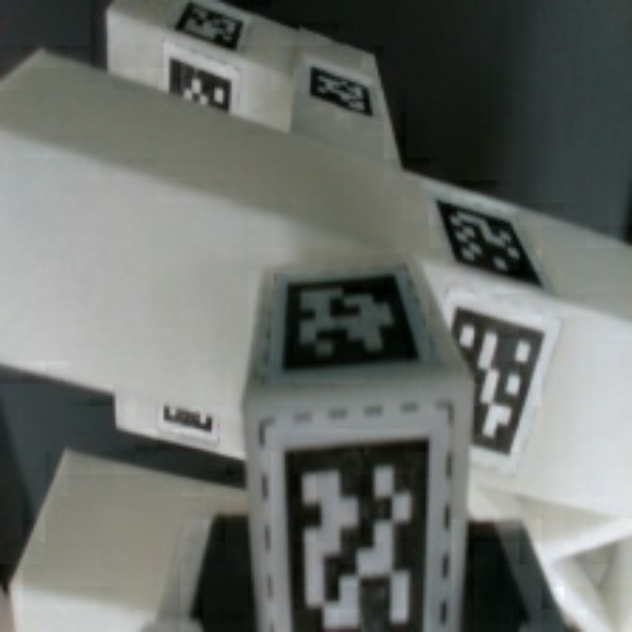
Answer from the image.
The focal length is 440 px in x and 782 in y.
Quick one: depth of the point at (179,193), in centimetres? 9.2 centimetres
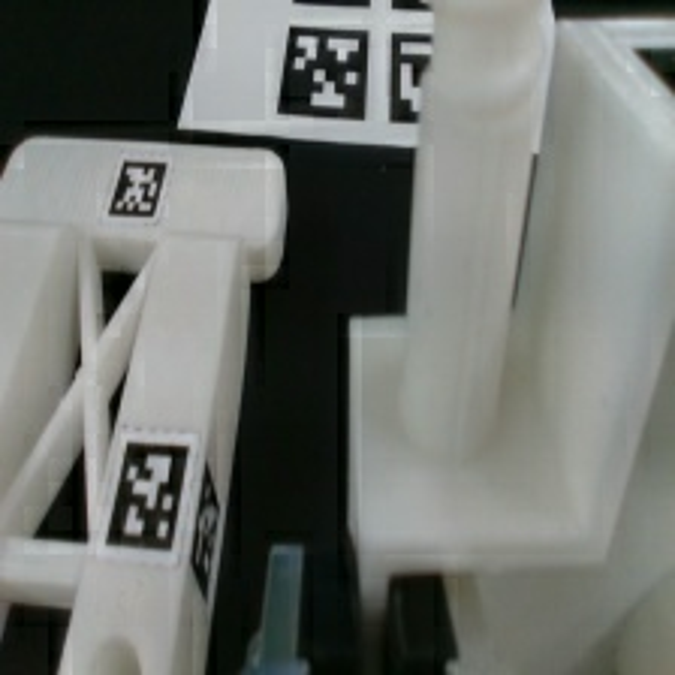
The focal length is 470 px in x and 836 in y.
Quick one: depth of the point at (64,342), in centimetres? 18.8 centimetres
